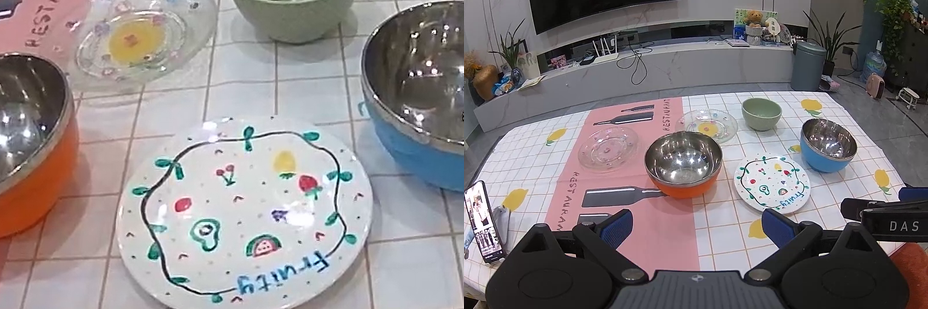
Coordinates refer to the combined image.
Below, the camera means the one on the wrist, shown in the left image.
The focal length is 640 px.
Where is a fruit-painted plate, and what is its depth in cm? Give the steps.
Location: (244, 217)
Edge pixels: (116, 218), (371, 223)
Apparent size = √((371 - 116)² + (223 - 218)²) = 255 px
Actual size ≈ 14.7 cm
Distance = focal length × actual size / apparent size = 640 × 14.7 / 255 = 36.9 cm
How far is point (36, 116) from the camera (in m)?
0.374
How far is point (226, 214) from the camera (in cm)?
36.5
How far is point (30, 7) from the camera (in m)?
0.548
